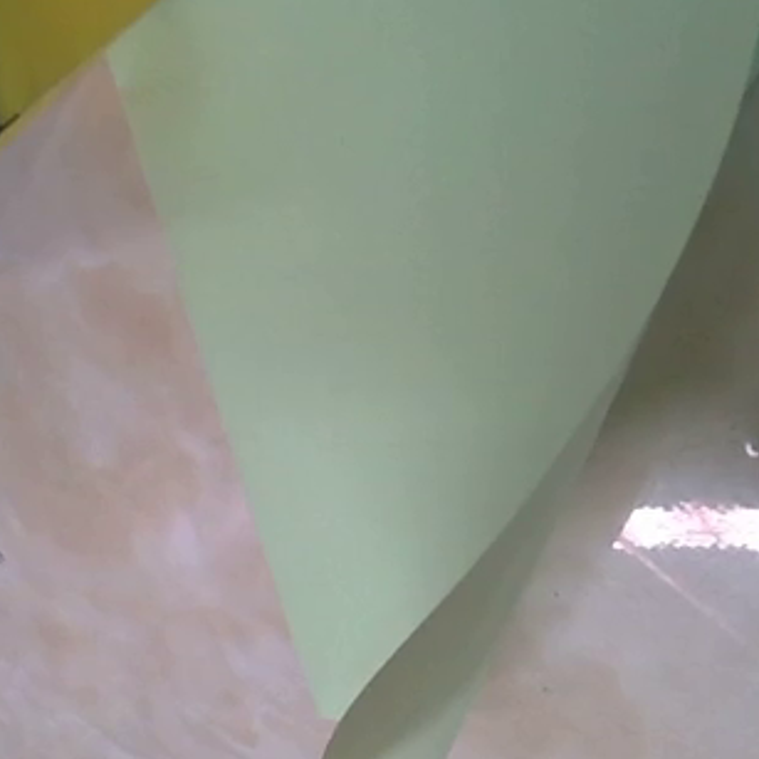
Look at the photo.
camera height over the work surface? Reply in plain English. The camera is at 10.4 cm.
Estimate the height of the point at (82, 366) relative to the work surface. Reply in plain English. It's 0.0 cm up.
